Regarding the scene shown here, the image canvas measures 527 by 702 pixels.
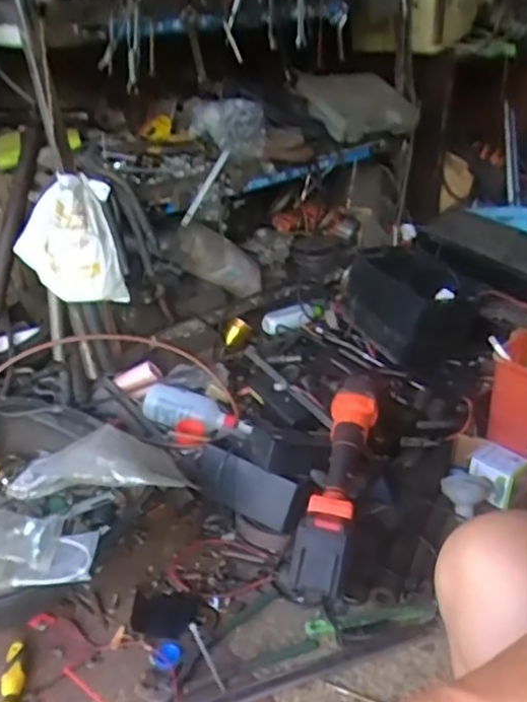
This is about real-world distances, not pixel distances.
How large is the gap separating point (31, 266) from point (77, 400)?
0.861 feet

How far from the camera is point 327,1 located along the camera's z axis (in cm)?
129.3

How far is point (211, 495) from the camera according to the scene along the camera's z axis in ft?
3.585

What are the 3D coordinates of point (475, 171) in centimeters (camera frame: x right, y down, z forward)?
(55.1, -46.4, 172.0)

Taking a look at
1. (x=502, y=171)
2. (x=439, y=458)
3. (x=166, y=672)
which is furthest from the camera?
(x=502, y=171)

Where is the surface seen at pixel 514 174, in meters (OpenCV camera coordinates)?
(0.645, -0.451, 1.705)

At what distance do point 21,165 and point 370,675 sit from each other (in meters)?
1.132

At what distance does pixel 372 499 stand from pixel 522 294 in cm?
48.2

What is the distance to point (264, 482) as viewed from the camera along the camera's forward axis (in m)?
1.024

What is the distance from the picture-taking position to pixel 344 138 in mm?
1443

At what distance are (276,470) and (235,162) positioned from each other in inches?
26.85

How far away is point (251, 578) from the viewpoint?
0.963 m

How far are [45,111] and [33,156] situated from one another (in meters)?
0.214

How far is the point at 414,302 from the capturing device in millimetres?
1201

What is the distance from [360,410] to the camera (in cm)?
102.5

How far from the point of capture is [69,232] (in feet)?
3.652

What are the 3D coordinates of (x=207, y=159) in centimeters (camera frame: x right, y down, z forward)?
(-11.7, -39.8, 136.8)

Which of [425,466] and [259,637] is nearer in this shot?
[259,637]

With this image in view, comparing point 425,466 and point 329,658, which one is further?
point 425,466

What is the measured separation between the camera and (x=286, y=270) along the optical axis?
5.287 ft

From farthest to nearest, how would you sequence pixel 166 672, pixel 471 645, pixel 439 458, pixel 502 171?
1. pixel 502 171
2. pixel 439 458
3. pixel 166 672
4. pixel 471 645

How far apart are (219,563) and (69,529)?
0.241 m

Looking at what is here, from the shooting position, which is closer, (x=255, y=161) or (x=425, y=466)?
(x=425, y=466)
